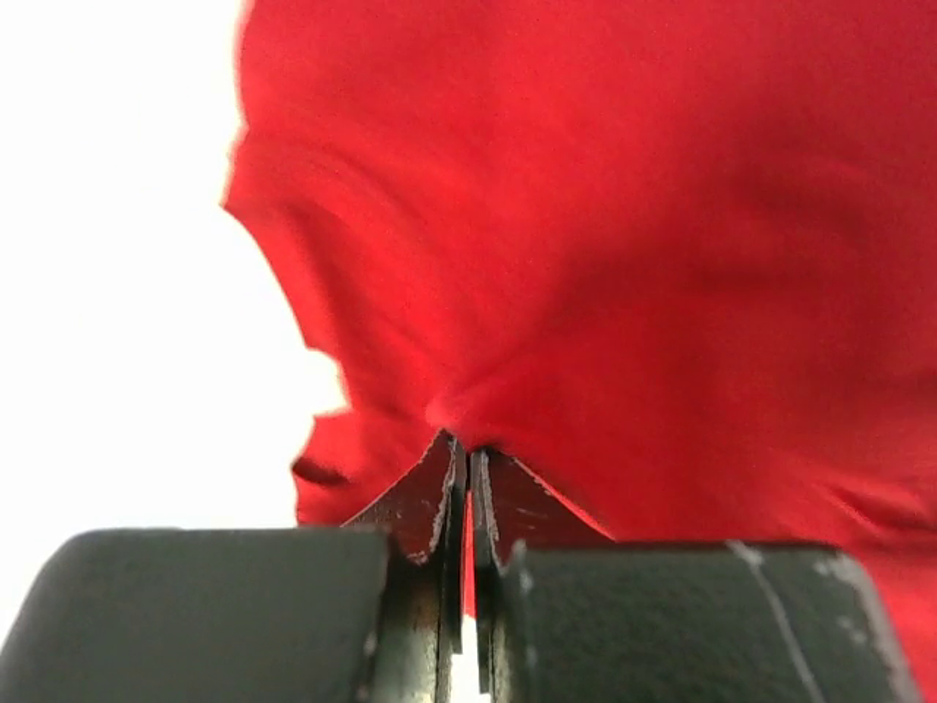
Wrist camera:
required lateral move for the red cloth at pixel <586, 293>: Right
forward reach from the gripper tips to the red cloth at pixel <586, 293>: 51 millimeters
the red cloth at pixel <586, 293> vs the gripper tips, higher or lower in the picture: Higher
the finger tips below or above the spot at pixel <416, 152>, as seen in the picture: Below
